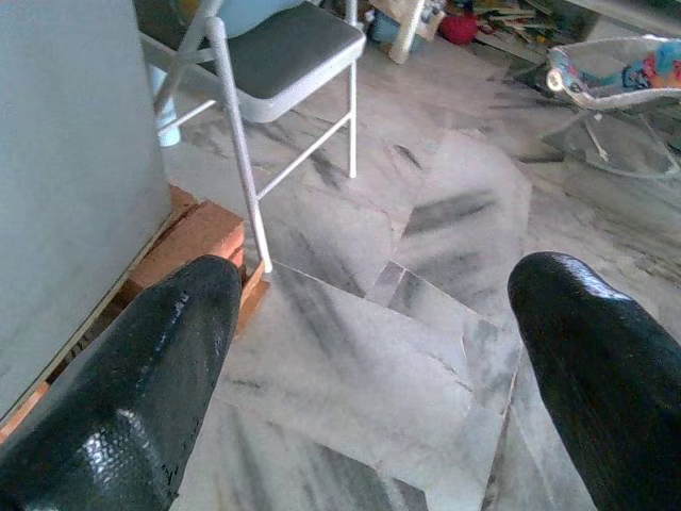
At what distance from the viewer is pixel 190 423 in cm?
7.4

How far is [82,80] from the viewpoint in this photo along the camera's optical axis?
16.90 inches

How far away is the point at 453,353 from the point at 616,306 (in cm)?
89.9

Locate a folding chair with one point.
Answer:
[288, 54]

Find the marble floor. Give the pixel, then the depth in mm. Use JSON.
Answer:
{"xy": [426, 213], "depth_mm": 1177}

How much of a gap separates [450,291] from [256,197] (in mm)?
510

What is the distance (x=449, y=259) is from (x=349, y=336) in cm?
35.5

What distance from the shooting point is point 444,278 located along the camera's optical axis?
1048 millimetres

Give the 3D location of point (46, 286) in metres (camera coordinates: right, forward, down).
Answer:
(-0.325, 0.474, 0.040)

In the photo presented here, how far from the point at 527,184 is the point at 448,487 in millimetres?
945

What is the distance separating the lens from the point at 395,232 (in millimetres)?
1108

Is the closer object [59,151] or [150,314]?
[150,314]

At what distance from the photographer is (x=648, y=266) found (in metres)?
1.233

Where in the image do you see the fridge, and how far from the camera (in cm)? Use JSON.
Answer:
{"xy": [75, 160], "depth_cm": 45.4}

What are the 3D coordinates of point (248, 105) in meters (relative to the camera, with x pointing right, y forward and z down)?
(-0.145, 0.679, -0.228)

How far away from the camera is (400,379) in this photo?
0.867 meters

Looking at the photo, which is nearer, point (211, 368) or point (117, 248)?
point (211, 368)

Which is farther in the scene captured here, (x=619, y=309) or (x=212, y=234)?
(x=212, y=234)

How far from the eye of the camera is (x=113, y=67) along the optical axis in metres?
0.465

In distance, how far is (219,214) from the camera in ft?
2.552

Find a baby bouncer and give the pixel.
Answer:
(612, 89)
